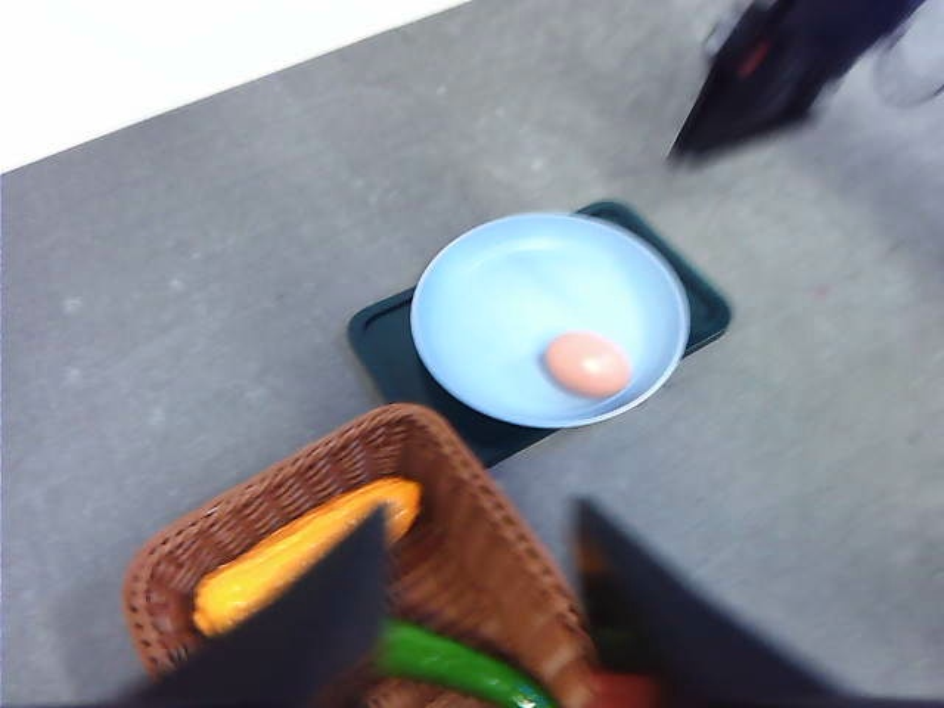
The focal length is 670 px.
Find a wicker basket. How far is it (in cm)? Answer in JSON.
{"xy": [477, 578], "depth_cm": 40.0}
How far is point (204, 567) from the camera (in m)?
0.385
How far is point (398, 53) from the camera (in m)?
0.744
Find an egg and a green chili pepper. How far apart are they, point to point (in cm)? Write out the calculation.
Egg: at (584, 362), depth ~ 46.8 cm
Green chili pepper: at (418, 655), depth ~ 35.2 cm
Difference across the image ~ 18.4 cm
Depth difference = 46.8 - 35.2 = 11.6 cm
Straight-line distance = sqrt(difference across the image**2 + depth difference**2) = sqrt(18.4**2 + 11.6**2) = 21.8 cm
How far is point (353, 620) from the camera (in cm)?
8.8
